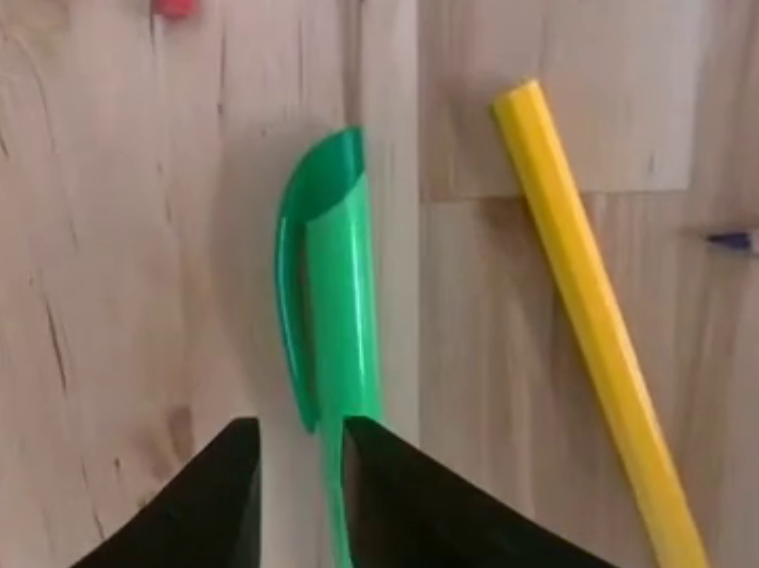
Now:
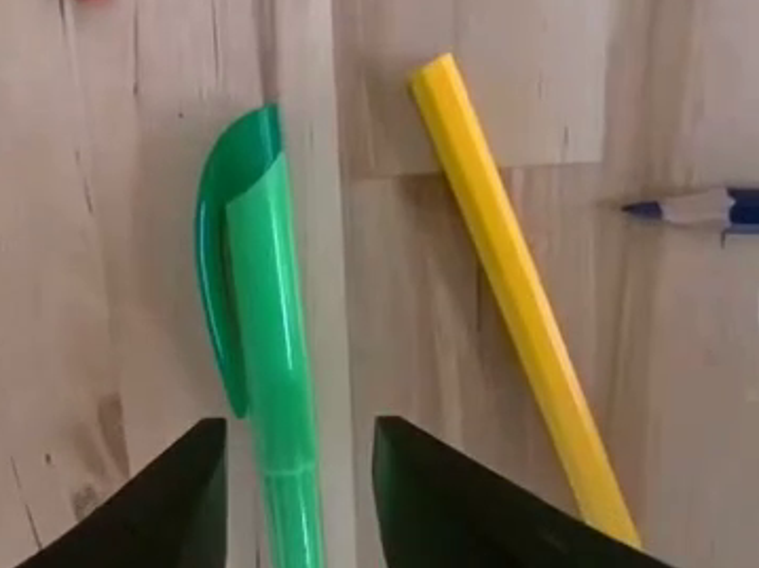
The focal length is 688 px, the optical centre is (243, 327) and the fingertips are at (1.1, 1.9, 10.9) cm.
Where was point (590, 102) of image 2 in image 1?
[679, 129]
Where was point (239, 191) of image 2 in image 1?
[320, 210]
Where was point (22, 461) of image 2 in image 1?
[91, 464]
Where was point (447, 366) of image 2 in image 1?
[518, 387]
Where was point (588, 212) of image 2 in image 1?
[673, 240]
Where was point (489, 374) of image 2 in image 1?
[561, 397]
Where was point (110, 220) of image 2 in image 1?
[190, 233]
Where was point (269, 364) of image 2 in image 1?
[341, 380]
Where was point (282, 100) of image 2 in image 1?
[365, 123]
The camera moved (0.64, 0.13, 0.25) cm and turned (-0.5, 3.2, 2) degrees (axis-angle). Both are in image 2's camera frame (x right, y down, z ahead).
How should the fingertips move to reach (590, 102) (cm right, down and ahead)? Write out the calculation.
Same point in image 1: (679, 129)
Lens distortion: small
Corrected for the turn = (679, 129) rotated by (0.5, -3.2, -2) degrees = (621, 115)
Disparity in x = 621 − 590 = 31 px
Pixels from centre = 621 − 243 = 378 px
Depth = (focal length × move right − pixels from centre × move ahead) / disparity = (688 × 0.64 − 378 × 0.25) / 31 = (440.32 − 94.5) / 31 = 345.82 / 31 = 11.2 cm
Right of the camera = (x − centre x) × depth / focal length = (590 − 243) × 11.2 / 688 = 5.6 cm
Down from the camera = (y − centre y) × depth / focal length = (102 − 327) × 11.2 / 688 = -3.7 cm
From the fingertips = (right, down, depth) − fingertips = (5.6, -3.7, 11.2) − (1.1, 1.9, 10.9) = (4.5, -5.6, 0.3) cm
If I closed now, would that point be between the fingertips? no
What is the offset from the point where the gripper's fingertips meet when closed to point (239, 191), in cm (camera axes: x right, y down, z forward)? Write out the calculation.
Same point in image 1: (320, 210)
Lens distortion: small
Corrected for the turn = (320, 210) rotated by (0.5, -3.2, -2) degrees = (277, 202)
Disparity in x = 277 − 239 = 38 px
Pixels from centre = 277 − 243 = 34 px
Depth = (focal length × move right − pixels from centre × move ahead) / disparity = (688 × 0.64 − 34 × 0.25) / 38 = (440.32 − 8.5) / 38 = 431.82 / 38 = 11.4 cm
Right of the camera = (x − centre x) × depth / focal length = (239 − 243) × 11.4 / 688 = -0.1 cm
Down from the camera = (y − centre y) × depth / focal length = (191 − 327) × 11.4 / 688 = -2.3 cm
From the fingertips = (right, down, depth) − fingertips = (-0.1, -2.3, 11.4) − (1.1, 1.9, 10.9) = (-1.2, -4.2, 0.5) cm
If I closed now, would that point be between the fingertips? no
